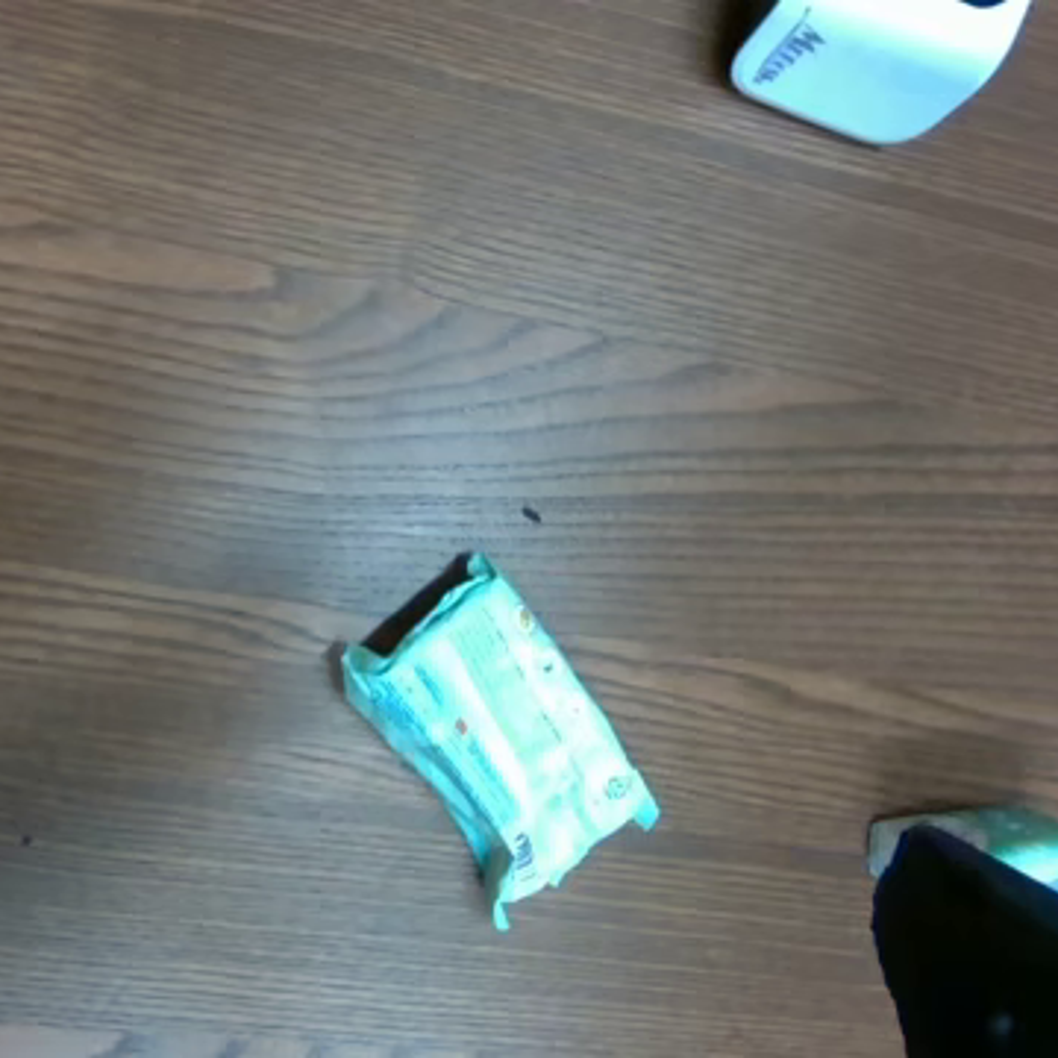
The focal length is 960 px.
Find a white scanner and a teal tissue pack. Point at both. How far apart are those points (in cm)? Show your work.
White scanner: at (868, 69), depth ≈ 35.8 cm
Teal tissue pack: at (462, 686), depth ≈ 33.6 cm
Difference in the image plane ≈ 27.7 cm
Depth difference = 35.8 - 33.6 = 2.2 cm
Total distance = sqrt(difference in the image plane^2 + depth difference^2) = sqrt(27.7^2 + 2.2^2) = 27.8 cm
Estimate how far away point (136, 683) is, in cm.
34.3
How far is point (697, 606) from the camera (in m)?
0.387
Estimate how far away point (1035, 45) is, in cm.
42.3
